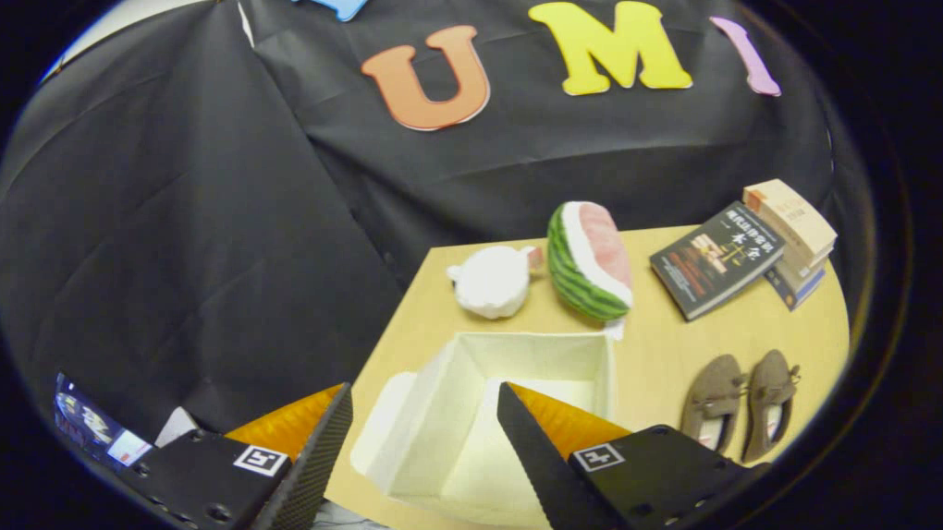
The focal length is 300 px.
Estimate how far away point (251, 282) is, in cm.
71.6
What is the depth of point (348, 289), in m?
0.97
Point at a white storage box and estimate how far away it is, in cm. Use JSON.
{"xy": [480, 380], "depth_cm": 41.3}
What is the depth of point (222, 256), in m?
0.64
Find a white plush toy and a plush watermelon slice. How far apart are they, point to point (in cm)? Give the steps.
White plush toy: pixel (492, 281), depth ≈ 53.0 cm
Plush watermelon slice: pixel (589, 258), depth ≈ 44.1 cm
Offset in the image plane ≈ 15.6 cm
Depth offset = 53.0 - 44.1 = 8.9 cm
Total distance = sqrt(offset in the image plane^2 + depth offset^2) = sqrt(15.6^2 + 8.9^2) = 18.0 cm
